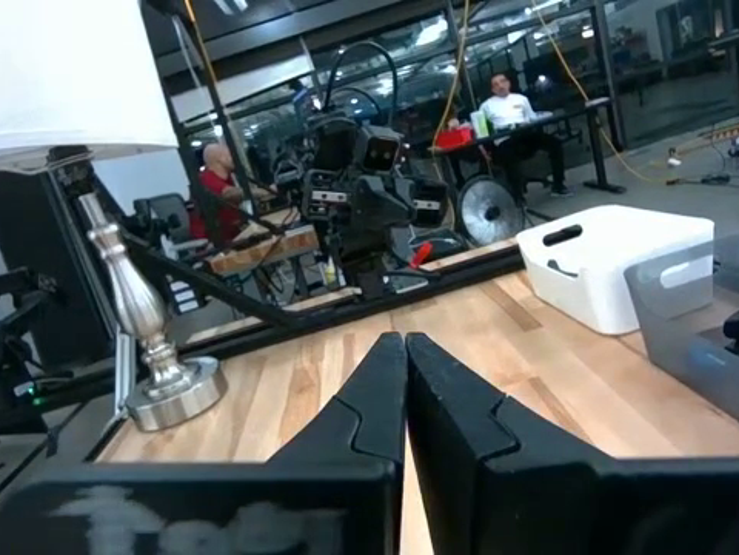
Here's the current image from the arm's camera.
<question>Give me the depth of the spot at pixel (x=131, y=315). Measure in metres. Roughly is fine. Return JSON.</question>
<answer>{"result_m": 0.60}</answer>
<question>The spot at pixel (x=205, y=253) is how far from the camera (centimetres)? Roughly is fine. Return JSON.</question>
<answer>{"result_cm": 190}</answer>
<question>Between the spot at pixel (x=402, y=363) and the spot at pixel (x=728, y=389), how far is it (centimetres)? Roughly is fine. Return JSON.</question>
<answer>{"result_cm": 36}</answer>
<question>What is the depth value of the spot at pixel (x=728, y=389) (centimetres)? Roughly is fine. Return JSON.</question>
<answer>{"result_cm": 35}</answer>
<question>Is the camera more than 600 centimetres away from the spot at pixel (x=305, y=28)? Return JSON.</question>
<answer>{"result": false}</answer>
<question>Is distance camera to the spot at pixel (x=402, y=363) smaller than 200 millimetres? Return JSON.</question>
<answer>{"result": true}</answer>
